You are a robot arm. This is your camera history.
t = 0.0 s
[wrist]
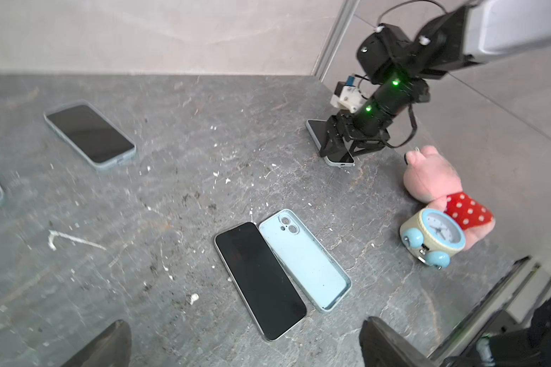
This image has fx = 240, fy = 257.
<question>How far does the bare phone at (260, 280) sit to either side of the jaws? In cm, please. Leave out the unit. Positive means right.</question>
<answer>2.1</answer>
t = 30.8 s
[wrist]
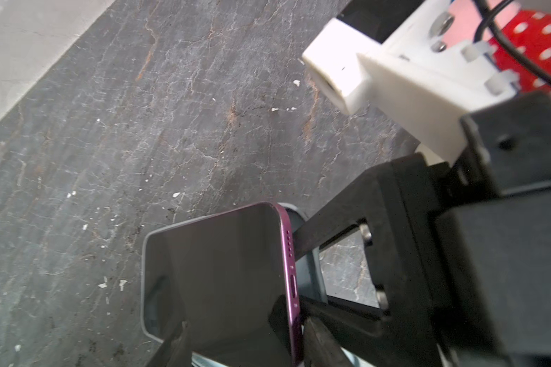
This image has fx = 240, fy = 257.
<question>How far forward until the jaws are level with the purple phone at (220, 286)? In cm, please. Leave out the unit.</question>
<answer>3.1</answer>
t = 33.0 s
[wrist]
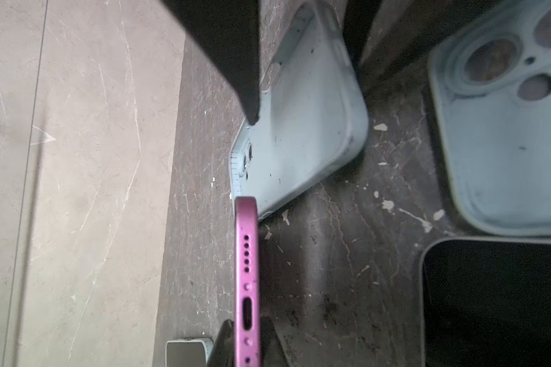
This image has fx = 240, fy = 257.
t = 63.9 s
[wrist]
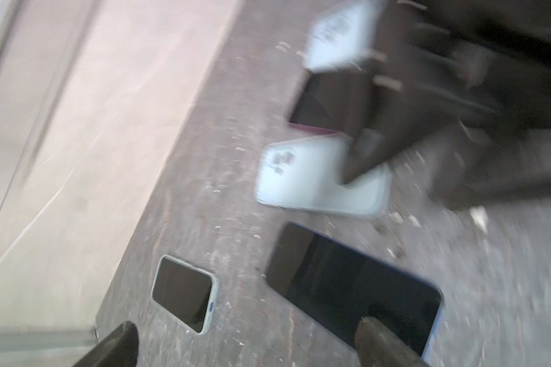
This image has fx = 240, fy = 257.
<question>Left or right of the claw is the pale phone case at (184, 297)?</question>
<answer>left</answer>
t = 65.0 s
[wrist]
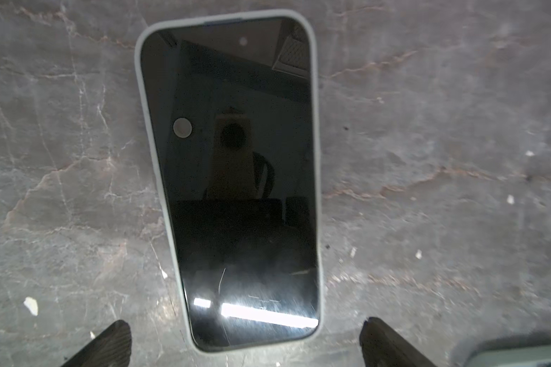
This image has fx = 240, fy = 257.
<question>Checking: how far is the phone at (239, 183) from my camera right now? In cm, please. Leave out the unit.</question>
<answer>11.1</answer>
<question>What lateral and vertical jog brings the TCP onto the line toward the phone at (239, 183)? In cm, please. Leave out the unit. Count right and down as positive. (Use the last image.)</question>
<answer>(-0.2, -4.5)</answer>
